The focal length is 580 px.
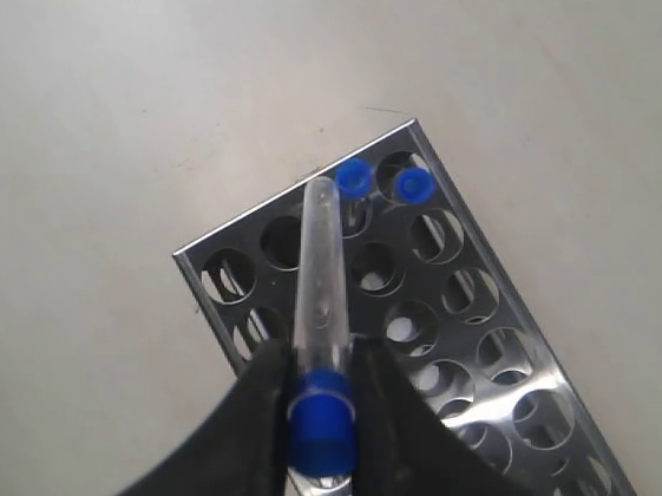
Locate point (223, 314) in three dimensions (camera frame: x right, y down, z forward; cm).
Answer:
(-4.1, 2.5, 22.2)

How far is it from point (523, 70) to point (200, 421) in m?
0.253

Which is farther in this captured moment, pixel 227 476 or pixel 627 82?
pixel 627 82

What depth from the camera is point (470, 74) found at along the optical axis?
313mm

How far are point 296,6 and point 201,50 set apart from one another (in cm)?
5.8

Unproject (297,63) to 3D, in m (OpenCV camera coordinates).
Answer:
(-0.018, -0.101, 0.314)

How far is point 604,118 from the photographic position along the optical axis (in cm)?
31.1

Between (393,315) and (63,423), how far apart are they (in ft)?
0.634

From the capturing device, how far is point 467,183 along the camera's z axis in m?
0.310

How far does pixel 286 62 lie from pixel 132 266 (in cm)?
13.7

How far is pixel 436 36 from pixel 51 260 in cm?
23.9

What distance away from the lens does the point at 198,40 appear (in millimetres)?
315

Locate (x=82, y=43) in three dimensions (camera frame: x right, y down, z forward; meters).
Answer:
(-0.136, -0.112, 0.315)

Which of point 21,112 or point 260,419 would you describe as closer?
point 260,419

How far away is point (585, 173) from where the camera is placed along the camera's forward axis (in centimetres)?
31.0

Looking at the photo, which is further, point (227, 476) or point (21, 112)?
point (21, 112)

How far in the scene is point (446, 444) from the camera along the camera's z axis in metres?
0.080

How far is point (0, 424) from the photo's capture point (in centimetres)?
30.7

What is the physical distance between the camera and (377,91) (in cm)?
31.3

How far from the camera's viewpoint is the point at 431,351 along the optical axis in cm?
22.1

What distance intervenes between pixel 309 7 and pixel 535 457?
0.245 meters
